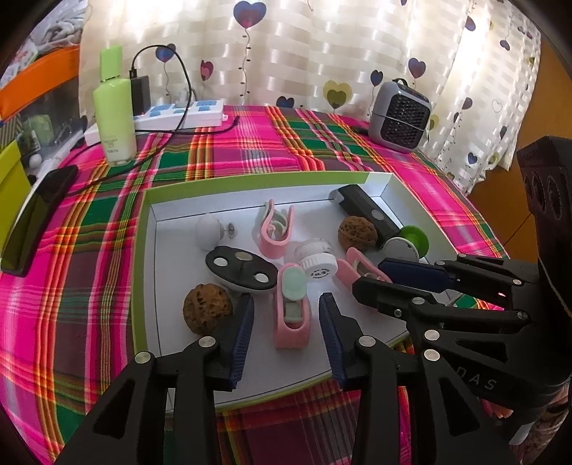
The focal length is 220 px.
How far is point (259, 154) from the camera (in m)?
0.250
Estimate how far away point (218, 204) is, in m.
0.172
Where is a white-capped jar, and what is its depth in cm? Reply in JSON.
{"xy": [318, 263], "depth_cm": 13.6}
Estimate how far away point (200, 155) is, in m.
0.233
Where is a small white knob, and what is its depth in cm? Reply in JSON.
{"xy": [209, 231], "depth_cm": 14.0}
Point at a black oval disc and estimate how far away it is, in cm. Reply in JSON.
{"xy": [241, 268], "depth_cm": 12.8}
